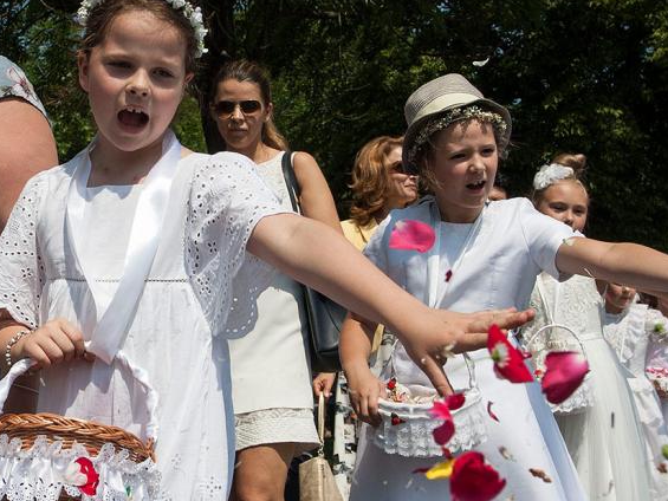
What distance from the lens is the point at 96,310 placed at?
9.22 feet

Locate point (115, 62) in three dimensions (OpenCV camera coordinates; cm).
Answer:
(-51, -44, 296)

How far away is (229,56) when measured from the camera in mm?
8848

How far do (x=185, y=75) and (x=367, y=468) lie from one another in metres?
1.47

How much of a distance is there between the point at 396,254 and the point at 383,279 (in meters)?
1.62

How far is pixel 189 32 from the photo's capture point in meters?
3.11

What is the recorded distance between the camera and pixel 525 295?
13.6 ft

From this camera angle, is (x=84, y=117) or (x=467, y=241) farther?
(x=84, y=117)

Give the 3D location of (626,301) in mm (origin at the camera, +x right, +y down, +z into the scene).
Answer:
(1746, 312, 7837)

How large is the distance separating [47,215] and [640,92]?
2107 cm

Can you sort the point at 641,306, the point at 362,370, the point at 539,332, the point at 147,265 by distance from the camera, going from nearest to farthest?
the point at 147,265
the point at 362,370
the point at 539,332
the point at 641,306

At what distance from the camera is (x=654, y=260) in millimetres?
3282

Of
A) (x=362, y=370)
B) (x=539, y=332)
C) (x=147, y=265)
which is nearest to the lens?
(x=147, y=265)

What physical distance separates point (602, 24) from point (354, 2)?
13.9 metres

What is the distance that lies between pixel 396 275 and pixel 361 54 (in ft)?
25.2

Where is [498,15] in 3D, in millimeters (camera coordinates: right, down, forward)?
(1231, -1767, 9841)

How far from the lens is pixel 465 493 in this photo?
8.87 feet

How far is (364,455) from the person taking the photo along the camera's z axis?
399 cm

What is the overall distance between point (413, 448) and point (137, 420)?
1.15 m

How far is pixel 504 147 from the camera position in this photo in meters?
4.43

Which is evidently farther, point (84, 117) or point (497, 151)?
point (84, 117)

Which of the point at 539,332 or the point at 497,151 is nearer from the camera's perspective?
the point at 497,151

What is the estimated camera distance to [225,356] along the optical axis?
3.04 meters
